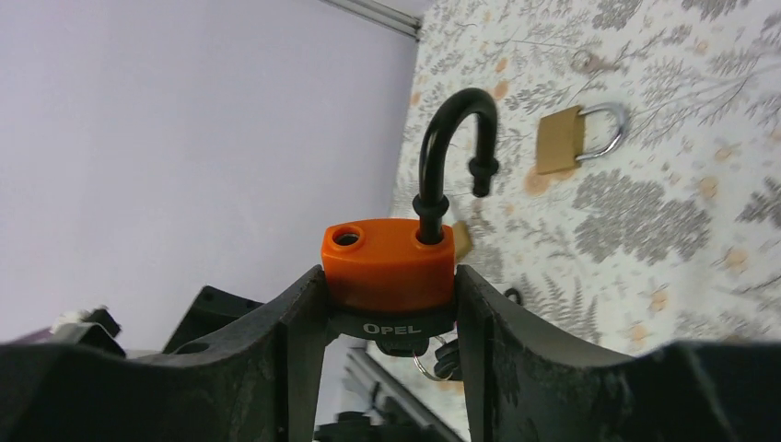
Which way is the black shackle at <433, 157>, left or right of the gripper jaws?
right
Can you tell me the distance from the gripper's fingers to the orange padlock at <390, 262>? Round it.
3 cm
